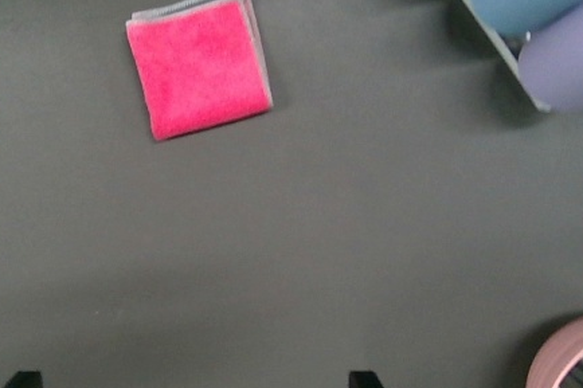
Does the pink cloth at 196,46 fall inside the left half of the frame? Yes.
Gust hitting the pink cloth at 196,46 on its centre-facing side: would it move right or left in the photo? Left.
